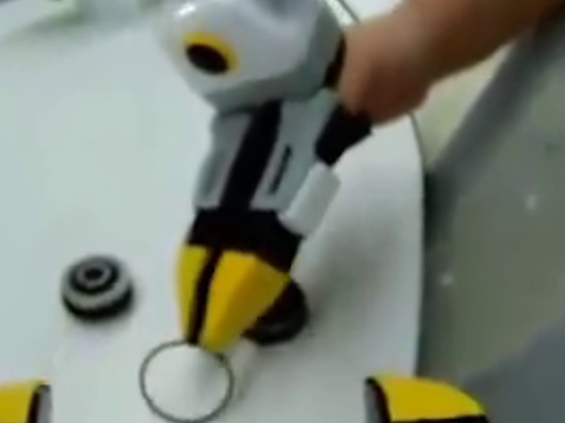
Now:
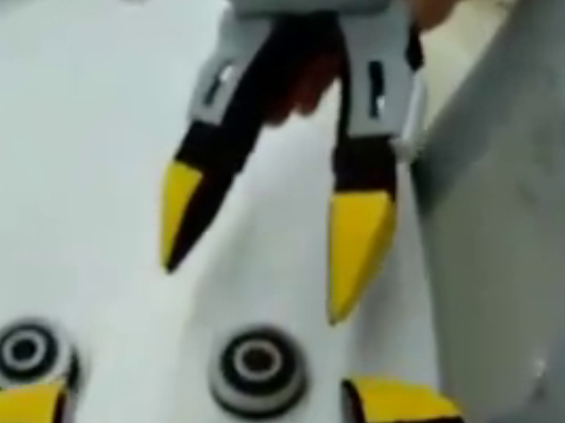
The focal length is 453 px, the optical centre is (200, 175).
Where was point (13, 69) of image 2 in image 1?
[100, 87]
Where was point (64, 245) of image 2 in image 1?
[133, 216]
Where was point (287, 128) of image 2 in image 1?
hidden
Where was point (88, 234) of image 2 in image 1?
[153, 210]
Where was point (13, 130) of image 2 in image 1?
[98, 133]
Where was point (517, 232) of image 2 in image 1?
[508, 226]
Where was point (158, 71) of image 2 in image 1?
hidden
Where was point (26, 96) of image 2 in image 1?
[110, 109]
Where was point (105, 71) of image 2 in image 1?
[178, 93]
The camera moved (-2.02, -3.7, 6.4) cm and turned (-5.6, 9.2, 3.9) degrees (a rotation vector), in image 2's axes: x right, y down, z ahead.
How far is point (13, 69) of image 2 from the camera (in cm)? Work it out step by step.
In image 1: (100, 87)
Lens distortion: too large to triangulate
Estimated depth ≈ 44.3 cm
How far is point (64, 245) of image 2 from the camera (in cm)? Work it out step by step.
In image 1: (133, 216)
Lens distortion: small
Corrected for the turn = (133, 216) rotated by (5.6, -9.2, -3.9) degrees = (58, 179)
Parallax in y = 179 - 245 = -66 px
Pixels from centre = 179 - 175 = 4 px
Depth = (focal length · move down - pixels from centre · move ahead) / parallax = (453 · (-3.7) - 4 · 6.4) / (-66) = (-1676.1 - 25.6) / (-66) = -1701.7 / (-66) = 25.8 cm
